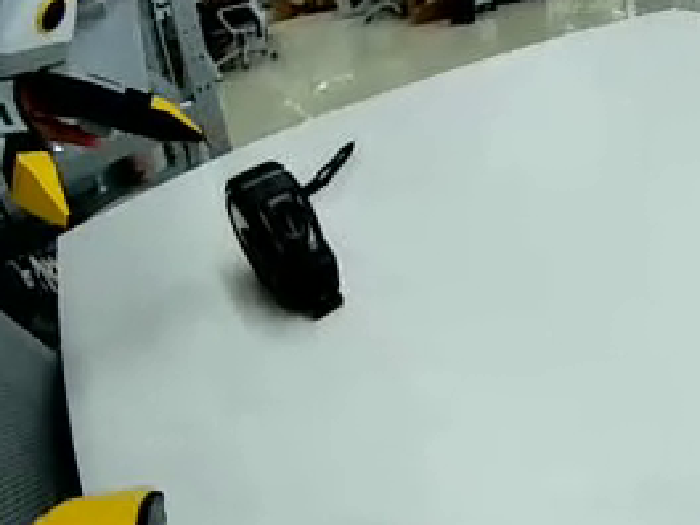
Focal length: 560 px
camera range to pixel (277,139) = 67.7 cm
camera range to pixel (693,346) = 26.2 cm
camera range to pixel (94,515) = 9.5 cm
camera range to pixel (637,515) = 19.8 cm
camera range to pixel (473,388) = 28.5 cm
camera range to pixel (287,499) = 25.5 cm
